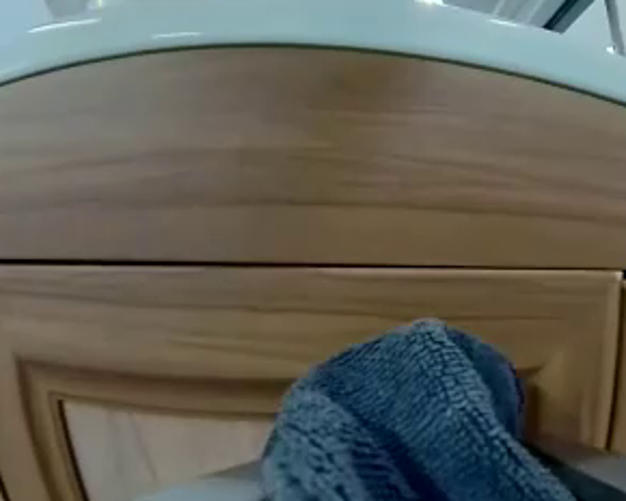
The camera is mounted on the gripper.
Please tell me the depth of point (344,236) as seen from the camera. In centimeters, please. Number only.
10
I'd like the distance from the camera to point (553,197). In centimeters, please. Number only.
9
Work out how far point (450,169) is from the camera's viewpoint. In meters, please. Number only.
0.10
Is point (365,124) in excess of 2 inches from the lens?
yes
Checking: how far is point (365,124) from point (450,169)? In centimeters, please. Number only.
3
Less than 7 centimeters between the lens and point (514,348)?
no
